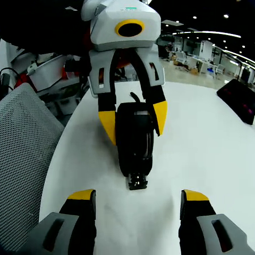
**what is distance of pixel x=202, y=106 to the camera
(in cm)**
Estimated at 28.8 cm.

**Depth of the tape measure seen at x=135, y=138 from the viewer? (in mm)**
Its depth is about 126 mm.

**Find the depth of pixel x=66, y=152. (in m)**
I'd estimate 0.193 m.

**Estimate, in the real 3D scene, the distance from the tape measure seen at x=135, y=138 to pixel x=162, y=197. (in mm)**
It's about 90 mm.

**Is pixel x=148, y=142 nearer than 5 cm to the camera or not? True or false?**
false

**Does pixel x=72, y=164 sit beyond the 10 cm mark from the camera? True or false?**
true

